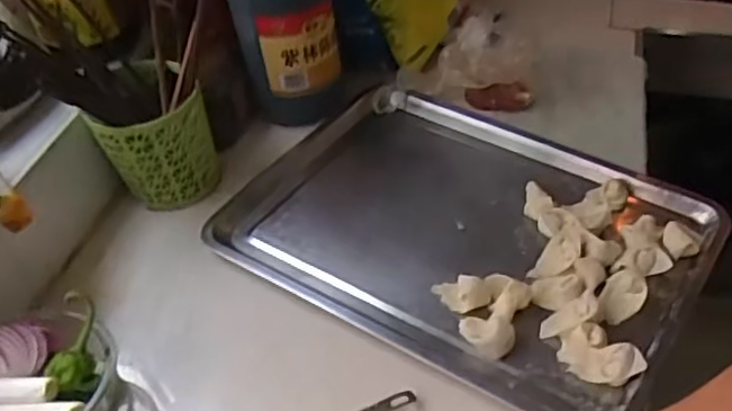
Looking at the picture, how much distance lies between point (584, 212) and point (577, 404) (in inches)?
9.15

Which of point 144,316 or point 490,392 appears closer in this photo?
point 490,392

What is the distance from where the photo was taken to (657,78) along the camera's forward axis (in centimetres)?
109.8

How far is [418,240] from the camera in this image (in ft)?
2.533

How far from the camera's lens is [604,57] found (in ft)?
3.300

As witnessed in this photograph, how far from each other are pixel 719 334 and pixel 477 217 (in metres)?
0.904

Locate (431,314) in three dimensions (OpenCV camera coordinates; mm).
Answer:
(65, 108, 695)

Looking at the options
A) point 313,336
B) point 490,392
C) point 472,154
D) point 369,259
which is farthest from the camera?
point 472,154

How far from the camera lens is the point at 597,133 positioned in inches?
35.93

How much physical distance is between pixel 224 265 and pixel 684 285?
1.568 feet

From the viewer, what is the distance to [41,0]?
2.642 ft

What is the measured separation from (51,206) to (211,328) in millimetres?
188

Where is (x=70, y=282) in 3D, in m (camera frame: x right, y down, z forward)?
(-0.308, 0.084, 0.812)

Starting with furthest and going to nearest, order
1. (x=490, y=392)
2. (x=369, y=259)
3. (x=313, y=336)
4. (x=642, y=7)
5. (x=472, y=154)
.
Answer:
(x=642, y=7), (x=472, y=154), (x=369, y=259), (x=313, y=336), (x=490, y=392)

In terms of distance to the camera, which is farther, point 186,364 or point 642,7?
point 642,7

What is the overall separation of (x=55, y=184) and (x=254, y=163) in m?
0.232

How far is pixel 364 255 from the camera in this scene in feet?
2.521

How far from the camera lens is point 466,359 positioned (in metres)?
0.652

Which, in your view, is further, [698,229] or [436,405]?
[698,229]

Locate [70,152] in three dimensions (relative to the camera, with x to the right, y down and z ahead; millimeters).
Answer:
(-286, -50, 763)

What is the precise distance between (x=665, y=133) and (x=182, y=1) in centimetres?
104.5

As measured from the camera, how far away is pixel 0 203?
0.693 m

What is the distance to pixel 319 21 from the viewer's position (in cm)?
86.7
